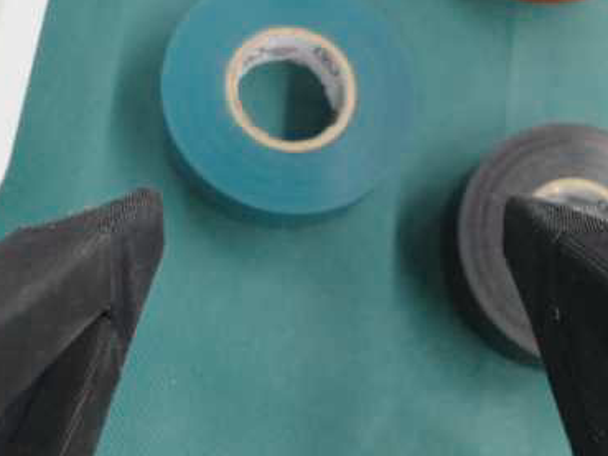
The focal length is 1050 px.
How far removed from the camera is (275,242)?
0.30 m

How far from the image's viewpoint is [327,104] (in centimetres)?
31.0

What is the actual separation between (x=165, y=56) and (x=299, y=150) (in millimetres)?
45

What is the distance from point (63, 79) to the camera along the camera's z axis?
29.7cm

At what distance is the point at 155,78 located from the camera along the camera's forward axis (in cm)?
30.2

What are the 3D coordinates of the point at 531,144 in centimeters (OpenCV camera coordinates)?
(6.5, -2.4, 29.8)

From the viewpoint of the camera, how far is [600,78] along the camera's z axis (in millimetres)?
328

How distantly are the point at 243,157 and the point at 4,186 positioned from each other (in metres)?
0.07

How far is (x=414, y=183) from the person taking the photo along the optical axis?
309 mm

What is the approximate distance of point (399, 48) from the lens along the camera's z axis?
0.30 metres

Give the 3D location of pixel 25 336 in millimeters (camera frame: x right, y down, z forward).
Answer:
(-30, 12, 112)

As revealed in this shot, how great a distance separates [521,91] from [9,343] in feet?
0.79

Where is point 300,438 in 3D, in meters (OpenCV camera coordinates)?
(-0.001, 0.057, 0.286)

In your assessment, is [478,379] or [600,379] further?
[478,379]

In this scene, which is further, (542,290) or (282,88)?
(282,88)

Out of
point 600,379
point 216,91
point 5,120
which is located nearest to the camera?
point 600,379

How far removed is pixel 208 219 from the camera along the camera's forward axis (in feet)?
0.97

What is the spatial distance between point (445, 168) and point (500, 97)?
0.03 metres

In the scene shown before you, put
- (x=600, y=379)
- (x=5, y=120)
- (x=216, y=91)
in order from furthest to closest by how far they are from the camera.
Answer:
(x=216, y=91)
(x=5, y=120)
(x=600, y=379)

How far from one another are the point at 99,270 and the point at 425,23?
0.682 ft

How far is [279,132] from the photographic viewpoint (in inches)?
12.04

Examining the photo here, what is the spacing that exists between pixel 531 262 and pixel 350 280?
147 mm

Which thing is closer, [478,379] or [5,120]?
[5,120]
